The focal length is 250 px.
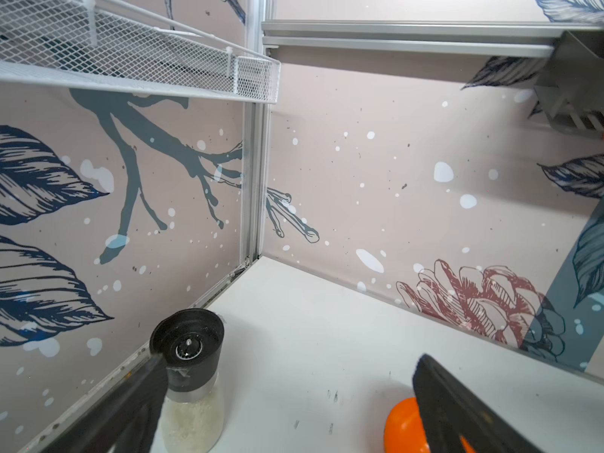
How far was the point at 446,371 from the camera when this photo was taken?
0.087 metres

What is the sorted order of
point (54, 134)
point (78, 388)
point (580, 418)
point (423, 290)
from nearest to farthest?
point (54, 134), point (78, 388), point (580, 418), point (423, 290)

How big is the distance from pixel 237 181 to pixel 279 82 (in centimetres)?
19.7

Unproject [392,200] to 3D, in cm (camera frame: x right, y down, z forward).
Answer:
(16.8, -4.6, 48.6)

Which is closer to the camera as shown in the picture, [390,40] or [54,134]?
[54,134]

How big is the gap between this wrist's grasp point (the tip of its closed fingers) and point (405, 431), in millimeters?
241

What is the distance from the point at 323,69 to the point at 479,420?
0.490 meters

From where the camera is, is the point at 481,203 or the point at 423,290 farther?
the point at 423,290

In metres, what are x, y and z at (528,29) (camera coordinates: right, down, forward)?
(0.275, -0.225, 0.321)

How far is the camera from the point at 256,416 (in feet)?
0.969

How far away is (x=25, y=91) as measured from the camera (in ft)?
0.673

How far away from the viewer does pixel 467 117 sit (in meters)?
0.407

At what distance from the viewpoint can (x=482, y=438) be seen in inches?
2.60

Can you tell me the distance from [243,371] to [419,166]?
0.412m

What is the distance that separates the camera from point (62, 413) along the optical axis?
30.6cm

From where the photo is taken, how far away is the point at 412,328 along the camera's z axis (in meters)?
0.455

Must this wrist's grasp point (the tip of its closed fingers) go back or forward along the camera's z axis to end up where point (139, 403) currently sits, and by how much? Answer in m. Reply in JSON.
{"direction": "back", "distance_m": 0.018}

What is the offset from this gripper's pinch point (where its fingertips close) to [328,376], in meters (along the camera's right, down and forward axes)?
(0.041, 0.142, 0.258)

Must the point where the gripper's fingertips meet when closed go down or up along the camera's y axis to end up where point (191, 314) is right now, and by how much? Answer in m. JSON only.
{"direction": "down", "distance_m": 0.031}

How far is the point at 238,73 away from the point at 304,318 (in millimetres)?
378

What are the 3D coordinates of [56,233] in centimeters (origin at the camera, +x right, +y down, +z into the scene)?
(-25.7, 0.7, 25.3)

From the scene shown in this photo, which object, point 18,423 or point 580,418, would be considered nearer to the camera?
point 18,423

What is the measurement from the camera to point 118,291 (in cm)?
33.7

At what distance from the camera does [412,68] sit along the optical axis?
1.339 feet

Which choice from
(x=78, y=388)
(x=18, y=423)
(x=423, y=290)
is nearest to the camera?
(x=18, y=423)

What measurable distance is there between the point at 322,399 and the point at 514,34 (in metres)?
0.489

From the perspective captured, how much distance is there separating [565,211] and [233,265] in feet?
1.960
